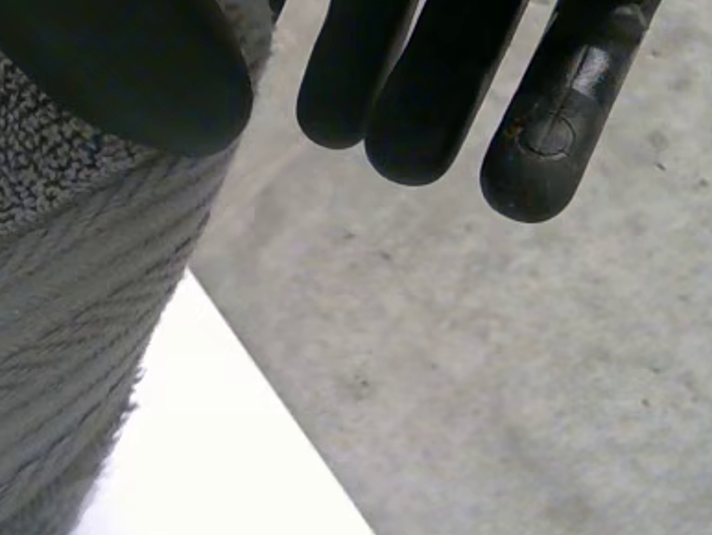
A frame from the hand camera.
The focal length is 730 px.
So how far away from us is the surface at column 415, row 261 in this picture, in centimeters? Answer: Approximately 65.9 centimeters.
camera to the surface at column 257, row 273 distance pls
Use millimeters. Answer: 712 millimeters from the camera.
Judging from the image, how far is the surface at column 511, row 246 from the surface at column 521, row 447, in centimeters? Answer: 17.2 centimeters or so.
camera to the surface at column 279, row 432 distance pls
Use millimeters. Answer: That's 674 millimeters.
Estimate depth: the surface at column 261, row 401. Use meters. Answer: The depth is 0.679 meters.
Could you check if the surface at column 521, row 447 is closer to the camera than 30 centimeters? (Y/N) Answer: N
